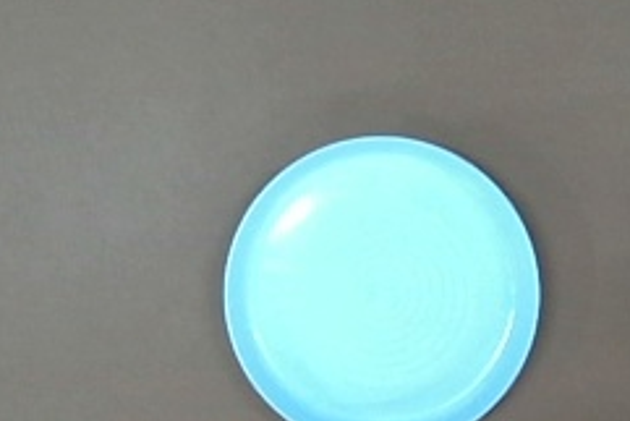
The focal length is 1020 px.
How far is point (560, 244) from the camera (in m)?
0.606
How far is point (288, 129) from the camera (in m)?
0.605
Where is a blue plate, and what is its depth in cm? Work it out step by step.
Position in the image: (380, 260)
Edges: (226, 294), (539, 294)
Size in the image = 539 - 226 = 313 px
Physical size ≈ 18.5 cm
Distance = focal length × physical size / size in the image = 1020 × 18.5 / 313 = 60.3 cm
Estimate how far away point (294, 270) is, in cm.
60.5
